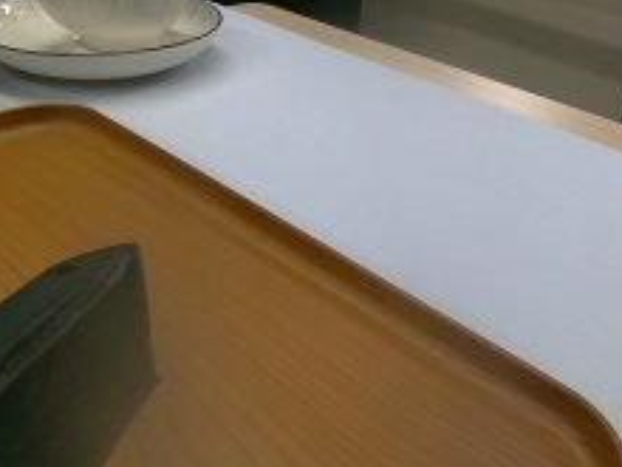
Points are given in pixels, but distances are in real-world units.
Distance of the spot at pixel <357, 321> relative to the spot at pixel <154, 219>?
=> 11.9 centimetres
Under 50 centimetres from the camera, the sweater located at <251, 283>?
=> Not in the image
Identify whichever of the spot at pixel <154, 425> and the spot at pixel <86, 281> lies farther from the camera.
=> The spot at pixel <154, 425>
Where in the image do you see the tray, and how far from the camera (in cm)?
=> <219, 352>, 23.7 centimetres
